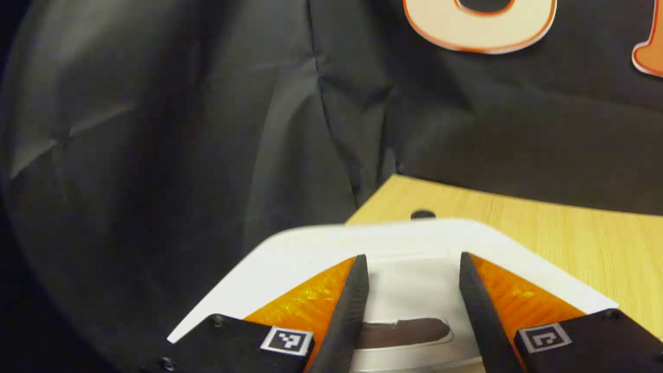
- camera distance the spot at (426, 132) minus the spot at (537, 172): 0.147 meters.
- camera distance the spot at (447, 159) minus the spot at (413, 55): 0.110 meters.
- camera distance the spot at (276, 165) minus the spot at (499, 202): 0.135 meters.
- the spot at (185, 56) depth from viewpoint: 0.473 meters.
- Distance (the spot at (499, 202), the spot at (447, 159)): 0.180 meters.
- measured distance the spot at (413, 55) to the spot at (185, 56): 0.504 meters.
